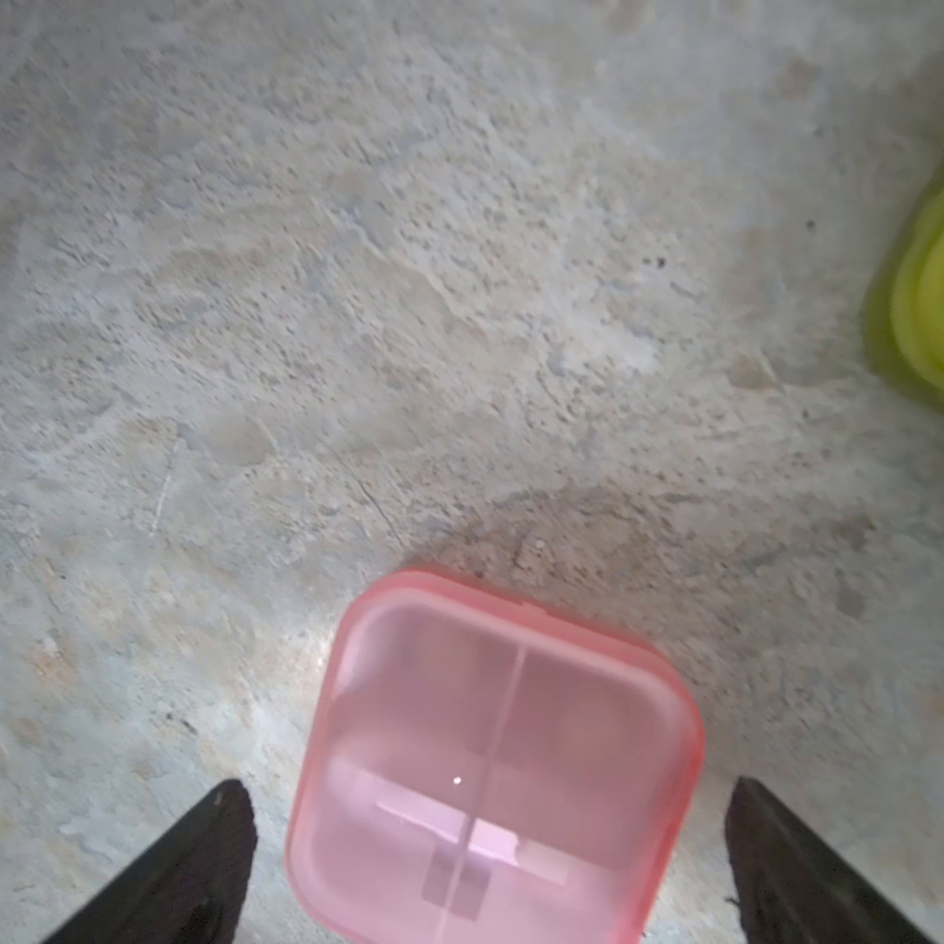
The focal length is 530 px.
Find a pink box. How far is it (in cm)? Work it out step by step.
Location: (506, 755)
Endpoints: (312, 732), (673, 843)
Apparent size = sqrt((673 - 312)^2 + (843 - 732)^2) = 378 px
Physical size: about 8.4 cm
Depth = focal length * physical size / apparent size = 530 * 8.4 / 378 = 11.8 cm
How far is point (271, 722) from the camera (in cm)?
13.0
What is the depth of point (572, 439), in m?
0.113
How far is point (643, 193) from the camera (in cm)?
10.7
